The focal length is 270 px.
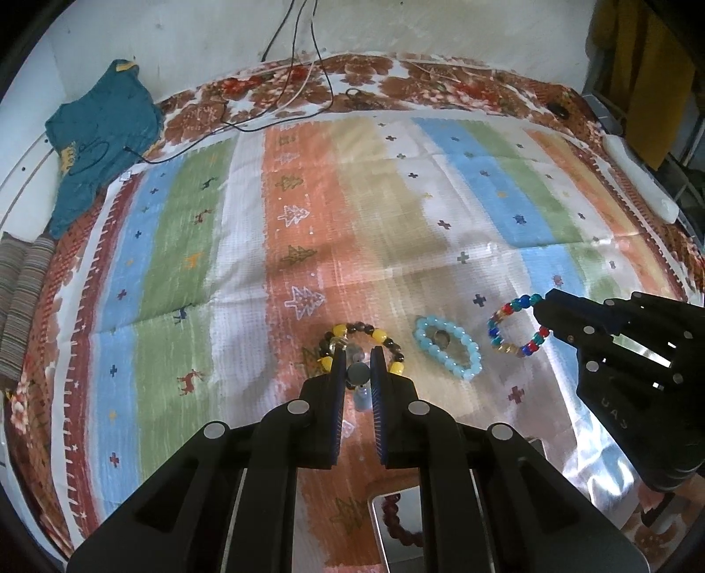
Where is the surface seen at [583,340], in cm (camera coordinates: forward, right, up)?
(10.5, 12.0, -2.6)

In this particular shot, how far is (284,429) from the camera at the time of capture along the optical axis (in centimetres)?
6.6

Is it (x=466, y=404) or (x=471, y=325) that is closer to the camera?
(x=466, y=404)

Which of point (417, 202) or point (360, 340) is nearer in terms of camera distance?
point (360, 340)

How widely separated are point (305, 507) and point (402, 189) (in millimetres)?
403

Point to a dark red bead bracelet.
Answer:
[393, 519]

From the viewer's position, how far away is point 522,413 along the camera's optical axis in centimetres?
22.0

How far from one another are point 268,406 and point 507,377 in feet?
0.784

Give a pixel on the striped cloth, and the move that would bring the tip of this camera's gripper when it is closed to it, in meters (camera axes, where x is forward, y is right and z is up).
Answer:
(246, 229), offset (0.200, -0.145, 0.115)

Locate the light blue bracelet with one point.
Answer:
(447, 348)

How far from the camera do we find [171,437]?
197 millimetres

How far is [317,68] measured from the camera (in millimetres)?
587

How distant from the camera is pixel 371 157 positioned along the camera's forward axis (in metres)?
0.412

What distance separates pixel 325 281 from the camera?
11.56 inches

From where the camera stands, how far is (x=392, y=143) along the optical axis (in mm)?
436

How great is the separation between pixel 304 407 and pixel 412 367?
0.193m

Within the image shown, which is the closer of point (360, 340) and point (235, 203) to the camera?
point (360, 340)

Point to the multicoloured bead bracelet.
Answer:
(518, 325)

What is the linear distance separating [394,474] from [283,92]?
784 millimetres

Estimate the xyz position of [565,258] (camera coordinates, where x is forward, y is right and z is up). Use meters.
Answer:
(0.320, 0.314, 0.049)

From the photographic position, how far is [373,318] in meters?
0.277
